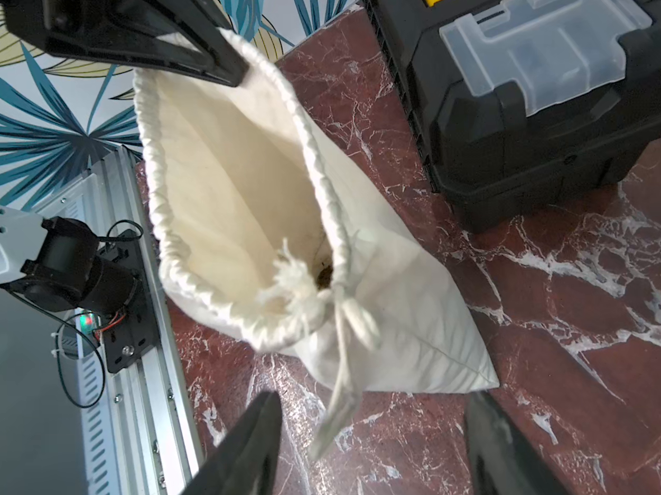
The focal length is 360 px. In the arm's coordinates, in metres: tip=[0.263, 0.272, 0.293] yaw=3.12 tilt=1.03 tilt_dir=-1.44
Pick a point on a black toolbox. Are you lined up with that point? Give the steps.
Black toolbox: at (504, 141)
Where the gripper would land if lowered vertically: (446, 429)
Gap right in the image ≈ 0.072 m
Gap up in the image ≈ 0.176 m
Image right, in the arm's axes = (cos(yaw), sin(yaw)) = (cos(3.12), sin(3.12)) = (-1.000, 0.022)
Image up, in the arm's axes = (-sin(yaw), cos(yaw)) = (-0.022, -1.000)
Move = gap right × image right + gap up × image up = 0.072 × (-1.000, 0.022) + 0.176 × (-0.022, -1.000) = (-0.076, -0.174) m
Goal = tip + move = (0.263, 0.272) + (-0.076, -0.174) = (0.187, 0.098) m
Length of the move = √((-0.076)² + (-0.174)²) = 0.190 m
Lined up (within 0.02 m)? 0.190 ≥ 0.02, so no
